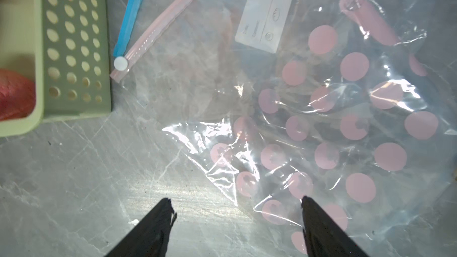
<question>How far is the green basket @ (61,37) displaced vertically from the end effector's aim, in the end effector frame?
a. down: 0.076 m
b. up: 0.076 m</question>
<answer>b</answer>
<question>If we only count the gripper's forward direction, how far is the green basket from the fingertips?
a. 0.091 m
b. 0.128 m</question>
<answer>a</answer>
<question>The gripper needs to line up with the green basket; what side-to-side move does that take?
a. right: 0.151 m
b. left: 0.151 m</question>
<answer>b</answer>
